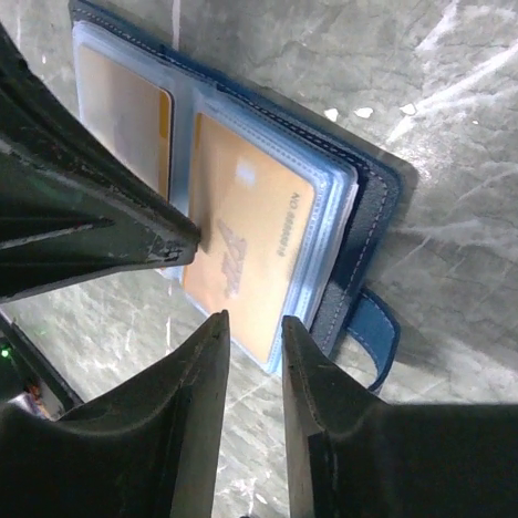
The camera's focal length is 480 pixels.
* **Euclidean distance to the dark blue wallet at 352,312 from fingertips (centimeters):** 3.5
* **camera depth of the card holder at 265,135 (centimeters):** 14.5
